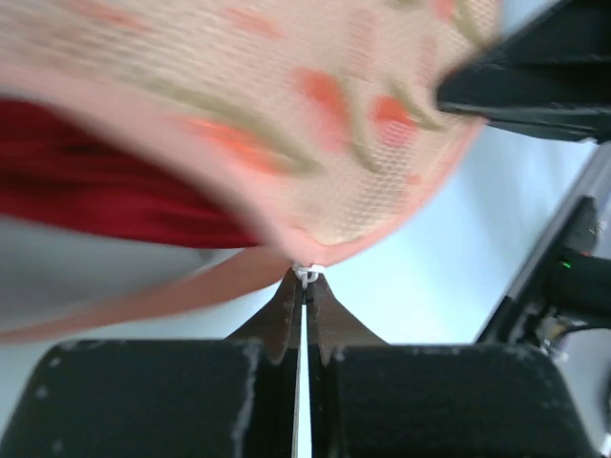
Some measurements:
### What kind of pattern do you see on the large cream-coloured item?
It has a floral-looking pattern of orange-red and pink shapes with olive-green strokes.

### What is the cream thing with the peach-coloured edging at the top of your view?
It is a piece of fabric, or an item made of fabric.

### Hey, which is nearer the camera, point [54, 52] or the bag at [285, 114]?
point [54, 52]

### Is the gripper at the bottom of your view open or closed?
Closed, pinching an edge

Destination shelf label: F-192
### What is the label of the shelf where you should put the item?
F-192

